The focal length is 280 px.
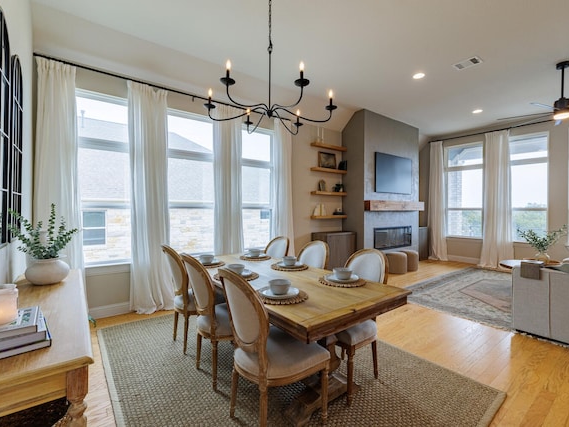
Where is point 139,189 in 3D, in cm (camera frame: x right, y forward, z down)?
(-171, 328, -28)

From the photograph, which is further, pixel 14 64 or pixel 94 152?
pixel 94 152

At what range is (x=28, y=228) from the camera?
1781mm

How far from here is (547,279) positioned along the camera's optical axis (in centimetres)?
264

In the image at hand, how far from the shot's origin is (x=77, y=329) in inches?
44.8

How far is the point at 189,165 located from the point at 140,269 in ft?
4.82

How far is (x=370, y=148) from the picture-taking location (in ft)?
17.5

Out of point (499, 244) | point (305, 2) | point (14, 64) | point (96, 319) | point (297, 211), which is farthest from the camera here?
point (499, 244)

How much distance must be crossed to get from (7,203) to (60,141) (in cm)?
139

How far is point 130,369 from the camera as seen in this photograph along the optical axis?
216 centimetres

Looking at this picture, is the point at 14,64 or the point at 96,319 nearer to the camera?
the point at 14,64

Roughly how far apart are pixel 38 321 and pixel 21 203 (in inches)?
67.6

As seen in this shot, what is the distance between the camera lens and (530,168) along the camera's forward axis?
580 cm

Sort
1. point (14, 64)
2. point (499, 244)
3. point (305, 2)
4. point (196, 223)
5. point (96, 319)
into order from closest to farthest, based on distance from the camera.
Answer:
1. point (14, 64)
2. point (305, 2)
3. point (96, 319)
4. point (196, 223)
5. point (499, 244)

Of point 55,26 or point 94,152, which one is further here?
point 94,152

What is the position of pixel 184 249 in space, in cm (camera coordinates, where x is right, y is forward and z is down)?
(-135, 377, 49)

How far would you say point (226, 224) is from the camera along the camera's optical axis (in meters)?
3.89

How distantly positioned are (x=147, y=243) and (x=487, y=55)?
15.2ft

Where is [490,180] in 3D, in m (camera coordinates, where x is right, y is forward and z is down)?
(4.49, 6.13, -0.72)

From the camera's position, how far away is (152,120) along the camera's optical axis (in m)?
3.35

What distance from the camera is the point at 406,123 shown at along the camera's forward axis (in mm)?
6121

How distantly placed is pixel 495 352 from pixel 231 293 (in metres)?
2.50

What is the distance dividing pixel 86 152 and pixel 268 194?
248 cm
